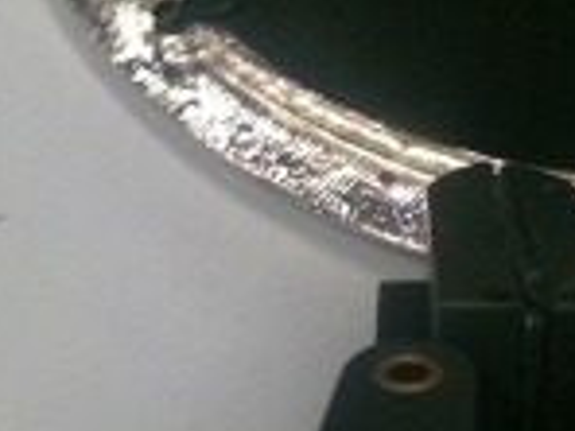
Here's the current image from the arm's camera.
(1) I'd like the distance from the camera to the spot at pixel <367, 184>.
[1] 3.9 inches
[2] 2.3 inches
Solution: [1] 3.9 inches
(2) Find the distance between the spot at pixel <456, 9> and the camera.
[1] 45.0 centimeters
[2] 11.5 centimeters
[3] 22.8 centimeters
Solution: [2] 11.5 centimeters
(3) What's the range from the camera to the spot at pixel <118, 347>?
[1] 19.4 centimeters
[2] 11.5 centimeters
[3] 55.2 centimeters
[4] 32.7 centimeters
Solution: [2] 11.5 centimeters
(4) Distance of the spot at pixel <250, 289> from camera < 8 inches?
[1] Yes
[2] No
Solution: [1] Yes
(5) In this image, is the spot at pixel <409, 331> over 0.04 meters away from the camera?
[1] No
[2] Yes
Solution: [2] Yes
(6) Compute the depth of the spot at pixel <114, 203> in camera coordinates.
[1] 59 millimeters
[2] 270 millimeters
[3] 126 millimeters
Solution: [3] 126 millimeters
